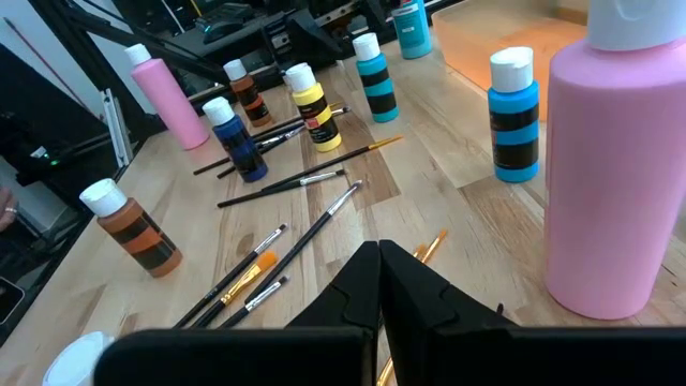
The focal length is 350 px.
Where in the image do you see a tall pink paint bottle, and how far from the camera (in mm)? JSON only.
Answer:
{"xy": [615, 161], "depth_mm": 127}

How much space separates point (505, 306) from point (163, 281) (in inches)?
11.67

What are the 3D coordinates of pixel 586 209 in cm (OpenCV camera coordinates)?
(10.1, 0.7, 14.7)

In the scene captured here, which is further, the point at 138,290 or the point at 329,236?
the point at 138,290

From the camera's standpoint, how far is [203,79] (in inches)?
30.33

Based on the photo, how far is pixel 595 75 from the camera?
118mm

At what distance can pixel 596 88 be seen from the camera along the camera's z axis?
11.8 centimetres

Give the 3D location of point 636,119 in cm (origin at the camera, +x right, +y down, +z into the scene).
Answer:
(9.7, -2.5, 11.6)

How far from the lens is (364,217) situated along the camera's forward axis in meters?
0.308

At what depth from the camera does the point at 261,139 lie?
505 millimetres

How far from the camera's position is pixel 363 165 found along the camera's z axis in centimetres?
37.0

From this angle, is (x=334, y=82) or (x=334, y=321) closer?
(x=334, y=321)

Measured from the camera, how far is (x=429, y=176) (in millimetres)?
323

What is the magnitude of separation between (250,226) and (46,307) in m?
0.230

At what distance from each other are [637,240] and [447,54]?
397 mm

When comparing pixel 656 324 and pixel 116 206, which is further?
pixel 116 206

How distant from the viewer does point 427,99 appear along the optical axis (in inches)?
17.36

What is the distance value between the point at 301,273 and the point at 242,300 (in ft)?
0.170
